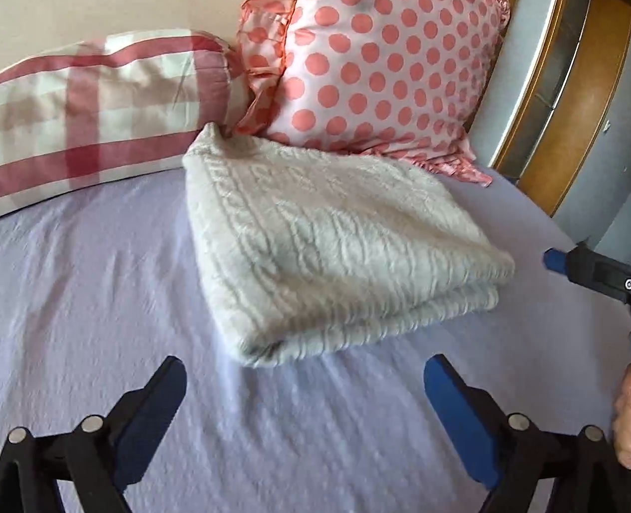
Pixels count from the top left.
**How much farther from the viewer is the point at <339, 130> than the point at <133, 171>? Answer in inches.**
3.9 inches

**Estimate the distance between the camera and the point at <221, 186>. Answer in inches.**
8.4 inches

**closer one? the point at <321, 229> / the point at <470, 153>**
the point at <321, 229>

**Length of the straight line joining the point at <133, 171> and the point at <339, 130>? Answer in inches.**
9.4 inches

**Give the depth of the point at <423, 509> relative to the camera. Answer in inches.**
4.5 inches

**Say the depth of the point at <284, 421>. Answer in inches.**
5.6 inches

